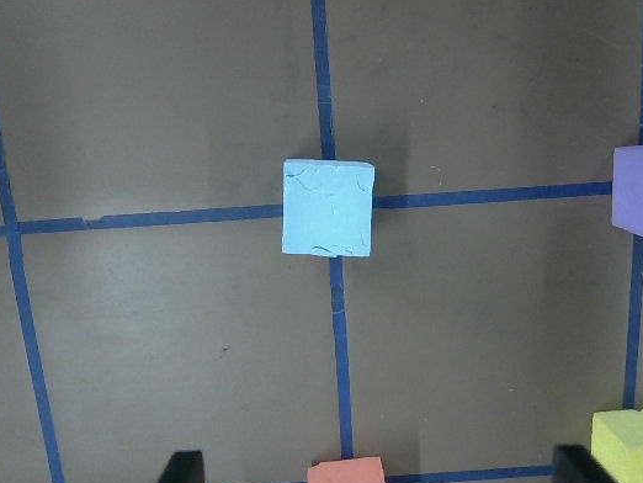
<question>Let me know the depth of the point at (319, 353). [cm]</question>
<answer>Close to 45.8 centimeters.</answer>
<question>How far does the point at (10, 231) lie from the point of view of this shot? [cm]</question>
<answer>About 43.8 centimeters.</answer>
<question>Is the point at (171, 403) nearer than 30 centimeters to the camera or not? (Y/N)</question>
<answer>N</answer>
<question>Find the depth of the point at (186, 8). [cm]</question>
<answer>Estimated at 40.6 centimeters.</answer>
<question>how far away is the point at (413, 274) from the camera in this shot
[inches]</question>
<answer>About 17.5 inches.</answer>
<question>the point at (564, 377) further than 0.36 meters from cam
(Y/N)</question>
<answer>Y</answer>
